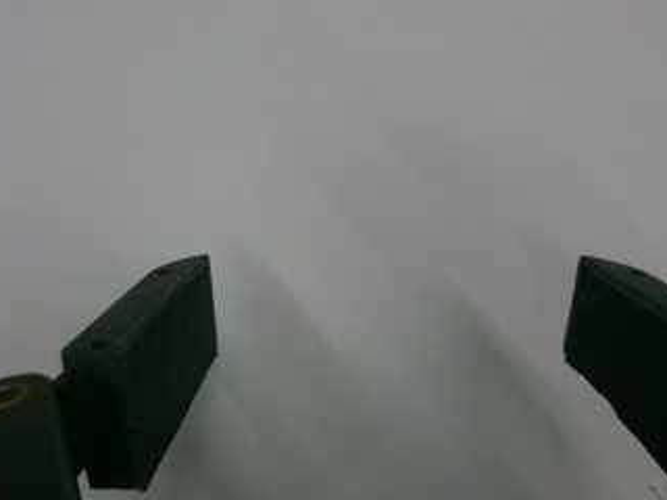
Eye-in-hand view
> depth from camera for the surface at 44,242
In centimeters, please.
11.4 cm.
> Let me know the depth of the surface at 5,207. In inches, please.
4.6 in.
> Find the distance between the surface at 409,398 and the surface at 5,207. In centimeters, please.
11.2 cm.
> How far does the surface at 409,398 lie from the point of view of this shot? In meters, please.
0.109 m.
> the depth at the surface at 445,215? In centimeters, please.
13.3 cm.
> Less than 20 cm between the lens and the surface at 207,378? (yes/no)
Yes.
